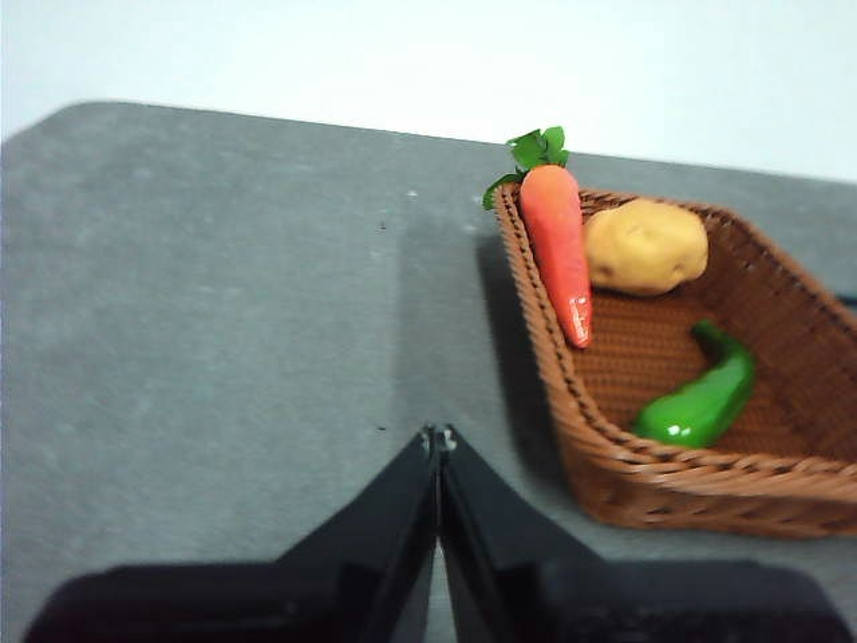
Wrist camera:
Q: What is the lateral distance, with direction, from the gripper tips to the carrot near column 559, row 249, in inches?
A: Right 3.0 in.
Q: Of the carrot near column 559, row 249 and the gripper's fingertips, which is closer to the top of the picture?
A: The carrot near column 559, row 249.
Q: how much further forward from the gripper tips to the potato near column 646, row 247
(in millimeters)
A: 280 mm.
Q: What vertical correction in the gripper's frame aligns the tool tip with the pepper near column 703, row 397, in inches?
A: Down 2.6 in.
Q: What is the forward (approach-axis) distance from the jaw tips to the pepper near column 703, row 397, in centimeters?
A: 15.0 cm.
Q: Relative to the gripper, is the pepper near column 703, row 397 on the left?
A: No.
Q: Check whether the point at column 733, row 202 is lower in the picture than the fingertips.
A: No.
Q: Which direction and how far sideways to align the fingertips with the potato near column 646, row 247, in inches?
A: Right 5.4 in.
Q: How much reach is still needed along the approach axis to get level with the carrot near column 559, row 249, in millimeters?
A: 266 mm.
